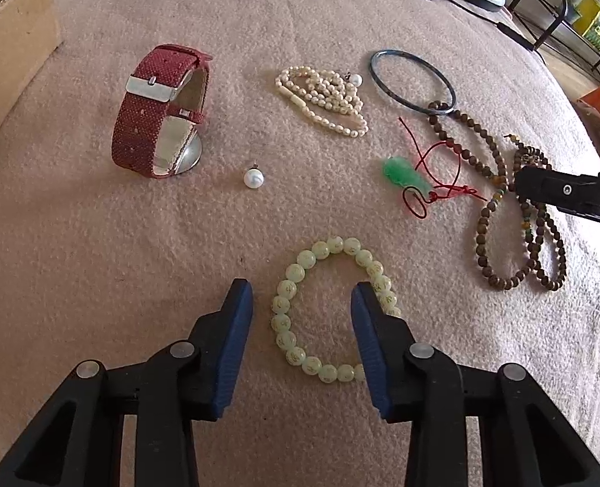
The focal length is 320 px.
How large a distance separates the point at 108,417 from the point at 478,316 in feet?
0.551

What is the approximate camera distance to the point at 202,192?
0.138 metres

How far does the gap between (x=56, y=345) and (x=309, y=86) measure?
18.7 centimetres

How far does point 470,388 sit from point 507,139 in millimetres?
221

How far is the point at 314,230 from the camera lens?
14.5 centimetres

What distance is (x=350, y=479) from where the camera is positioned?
0.112 meters

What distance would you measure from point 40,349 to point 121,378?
67mm

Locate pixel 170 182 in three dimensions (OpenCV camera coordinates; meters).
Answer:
(-0.059, -0.027, 0.136)

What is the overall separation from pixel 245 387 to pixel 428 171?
0.479 ft

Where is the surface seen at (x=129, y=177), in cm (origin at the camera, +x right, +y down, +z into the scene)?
(-7.9, -2.9, 13.1)

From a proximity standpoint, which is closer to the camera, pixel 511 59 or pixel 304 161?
pixel 304 161

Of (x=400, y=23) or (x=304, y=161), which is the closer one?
(x=304, y=161)

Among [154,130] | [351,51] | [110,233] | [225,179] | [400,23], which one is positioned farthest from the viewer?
[400,23]

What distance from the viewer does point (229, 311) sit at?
0.323ft

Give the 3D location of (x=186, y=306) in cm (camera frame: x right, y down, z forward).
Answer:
(-4.5, 2.6, 12.1)

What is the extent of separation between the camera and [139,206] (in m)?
0.128

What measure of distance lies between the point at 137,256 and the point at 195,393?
0.074 meters

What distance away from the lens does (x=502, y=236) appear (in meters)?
0.174

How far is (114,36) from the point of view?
0.507 feet

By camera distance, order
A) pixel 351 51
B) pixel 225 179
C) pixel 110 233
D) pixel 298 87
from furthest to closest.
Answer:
pixel 351 51 → pixel 298 87 → pixel 225 179 → pixel 110 233

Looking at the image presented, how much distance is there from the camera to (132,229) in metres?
0.124

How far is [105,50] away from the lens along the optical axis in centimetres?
15.0

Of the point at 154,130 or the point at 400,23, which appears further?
the point at 400,23
